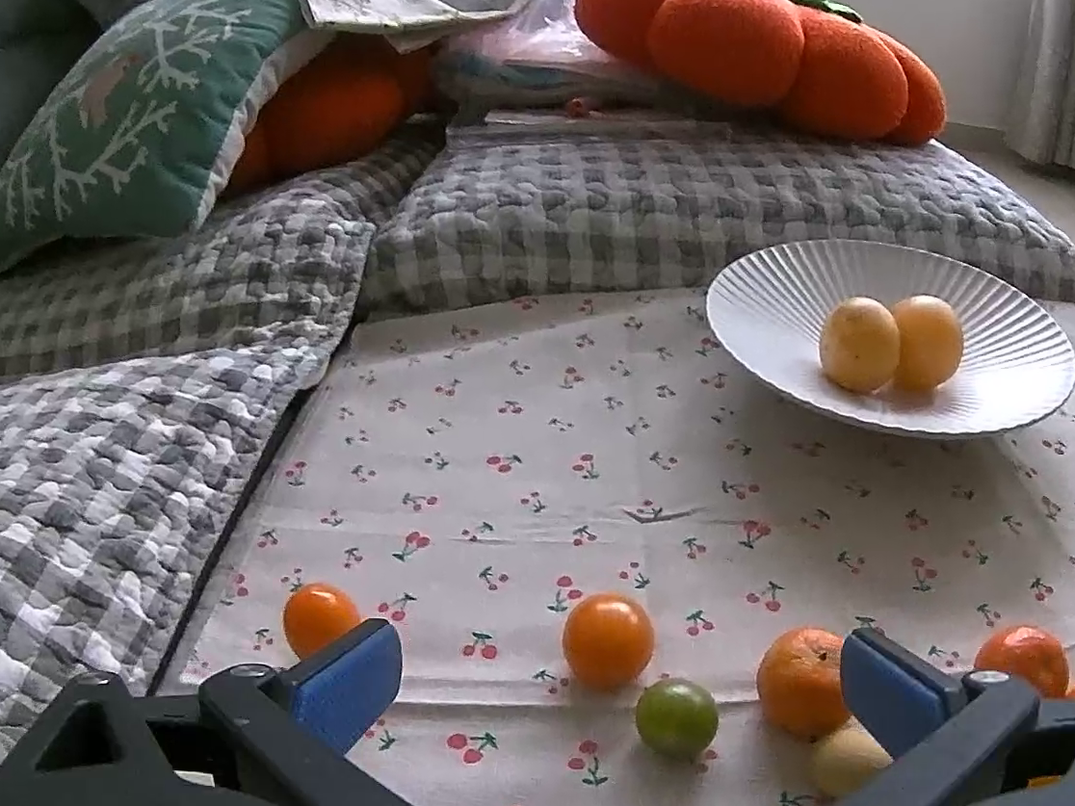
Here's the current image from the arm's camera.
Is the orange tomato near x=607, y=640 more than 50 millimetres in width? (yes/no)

no

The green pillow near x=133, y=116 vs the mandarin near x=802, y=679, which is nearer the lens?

mandarin

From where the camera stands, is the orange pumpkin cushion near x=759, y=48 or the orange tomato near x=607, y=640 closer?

orange tomato

